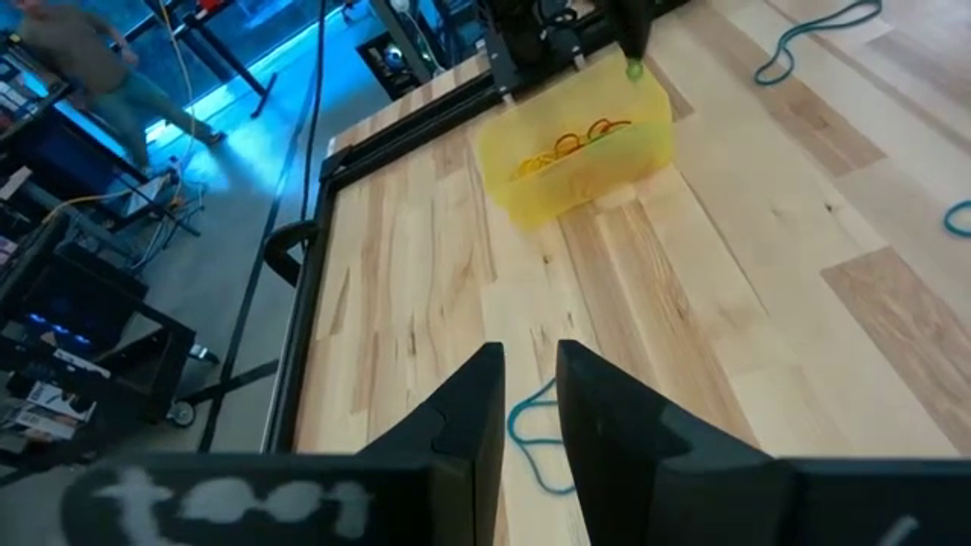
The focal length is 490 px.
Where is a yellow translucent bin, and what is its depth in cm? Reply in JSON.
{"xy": [595, 96], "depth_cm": 54.0}
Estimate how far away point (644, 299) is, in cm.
40.3
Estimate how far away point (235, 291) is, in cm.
255.1
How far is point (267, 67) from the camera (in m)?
4.483
